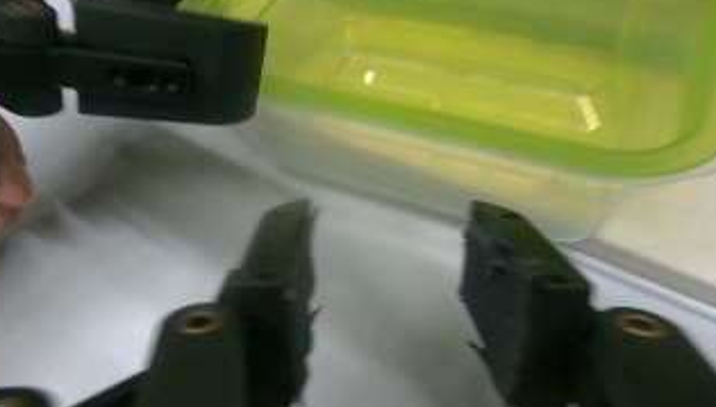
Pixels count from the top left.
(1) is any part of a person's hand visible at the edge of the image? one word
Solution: yes
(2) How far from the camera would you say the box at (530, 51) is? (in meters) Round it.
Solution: In this image, the depth of the box at (530, 51) is roughly 0.20 meters.
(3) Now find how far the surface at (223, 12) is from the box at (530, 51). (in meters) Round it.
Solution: The distance from the box at (530, 51) to the surface at (223, 12) is 0.12 meters.
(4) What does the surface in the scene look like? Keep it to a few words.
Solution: whitish-grey, smooth surface
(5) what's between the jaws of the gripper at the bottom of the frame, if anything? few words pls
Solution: nothing, jaws are empty
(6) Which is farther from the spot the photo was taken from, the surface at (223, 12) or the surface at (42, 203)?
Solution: Of the surface at (223, 12) and the surface at (42, 203), the camera is farther from the surface at (42, 203).
